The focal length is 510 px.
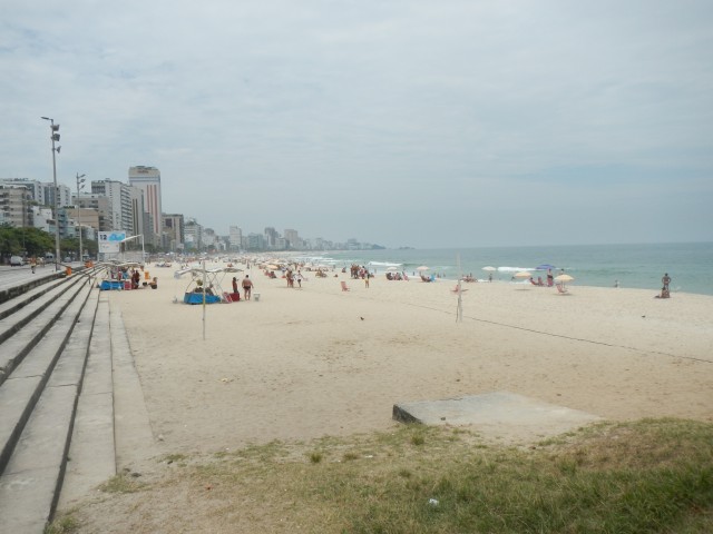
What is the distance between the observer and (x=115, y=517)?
3557 millimetres

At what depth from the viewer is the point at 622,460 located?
3.78 meters

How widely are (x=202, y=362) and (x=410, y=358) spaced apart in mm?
4079

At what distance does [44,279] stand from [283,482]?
21.0m

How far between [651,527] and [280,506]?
2.28m

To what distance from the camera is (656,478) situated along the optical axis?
3096 mm

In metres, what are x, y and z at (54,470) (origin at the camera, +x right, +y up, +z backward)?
(-2.45, -1.64, -4.14)

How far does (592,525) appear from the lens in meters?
2.75

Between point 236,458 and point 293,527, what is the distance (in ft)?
5.61

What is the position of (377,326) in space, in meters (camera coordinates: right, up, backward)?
(0.59, -1.70, -14.62)

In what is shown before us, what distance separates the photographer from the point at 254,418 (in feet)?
20.9

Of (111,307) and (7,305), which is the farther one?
(111,307)

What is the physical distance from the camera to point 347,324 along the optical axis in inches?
594

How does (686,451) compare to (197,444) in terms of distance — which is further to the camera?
(197,444)

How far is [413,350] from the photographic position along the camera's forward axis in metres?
11.1

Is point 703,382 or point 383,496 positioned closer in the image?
point 383,496

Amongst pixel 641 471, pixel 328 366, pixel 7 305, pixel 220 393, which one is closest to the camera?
pixel 641 471

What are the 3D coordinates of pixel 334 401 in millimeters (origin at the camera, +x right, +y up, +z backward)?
(-308, -1906, -7273)

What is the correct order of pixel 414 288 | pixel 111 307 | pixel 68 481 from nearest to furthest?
1. pixel 68 481
2. pixel 111 307
3. pixel 414 288

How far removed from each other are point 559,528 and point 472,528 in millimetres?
477

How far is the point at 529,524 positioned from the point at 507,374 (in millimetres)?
6241

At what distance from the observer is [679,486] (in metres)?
2.87

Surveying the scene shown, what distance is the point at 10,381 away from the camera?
6152 millimetres
